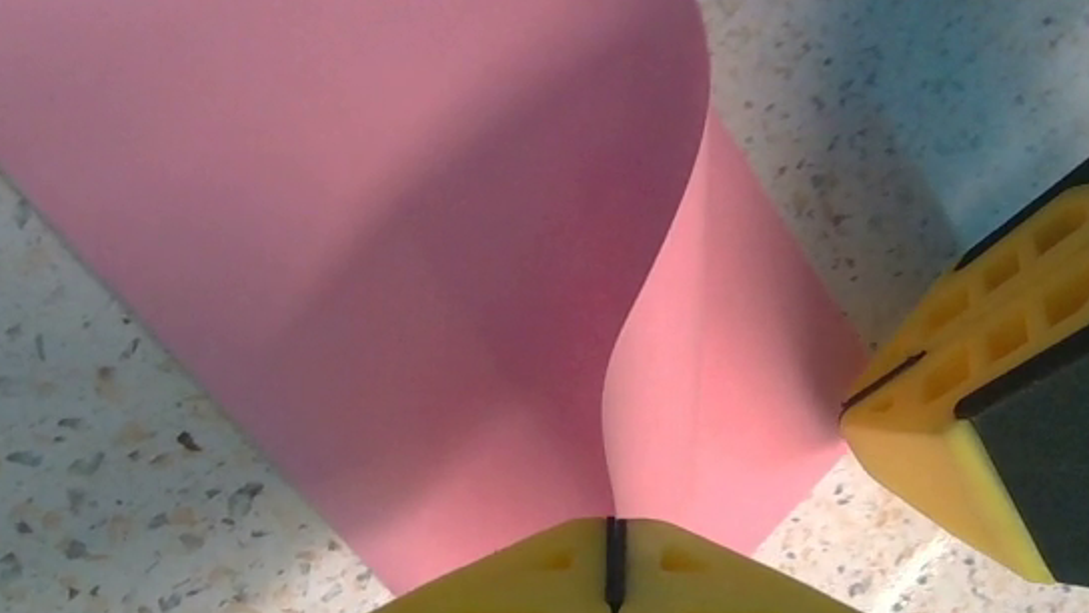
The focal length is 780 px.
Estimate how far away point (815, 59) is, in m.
0.158
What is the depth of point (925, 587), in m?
0.173
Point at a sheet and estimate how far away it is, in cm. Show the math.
Position in the image: (367, 159)
Opposite edges: (29, 196), (765, 196)
Size in pixels = 765 − 29 = 736 px
Physical size ≈ 12.1 cm
Distance from the camera = focal length × physical size ÷ size in pixels = 780 × 12.1 ÷ 736 = 12.8 cm
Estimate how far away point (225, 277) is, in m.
0.117
